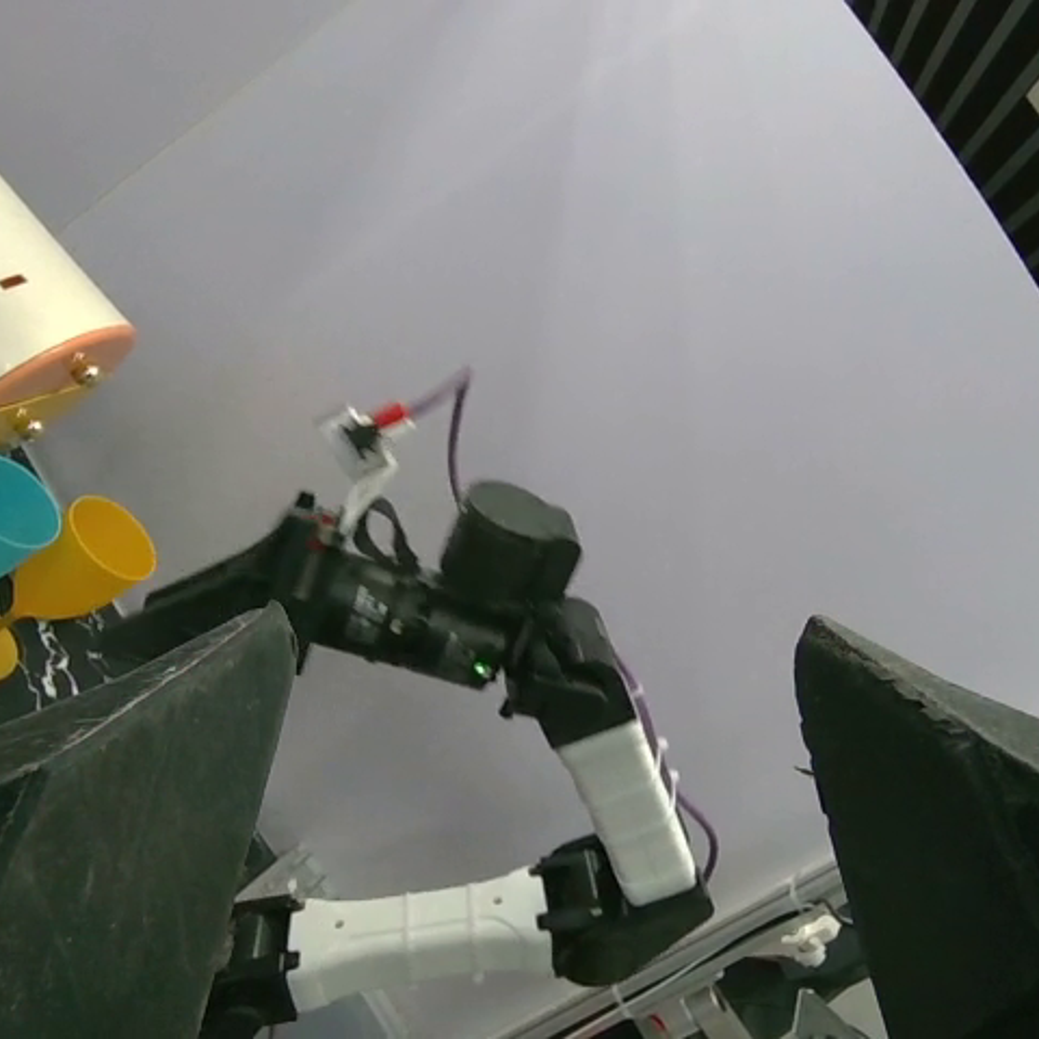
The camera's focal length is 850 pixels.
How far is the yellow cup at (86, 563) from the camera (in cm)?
66.7
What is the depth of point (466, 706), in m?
0.890
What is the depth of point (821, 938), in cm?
79.7
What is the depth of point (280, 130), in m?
0.913
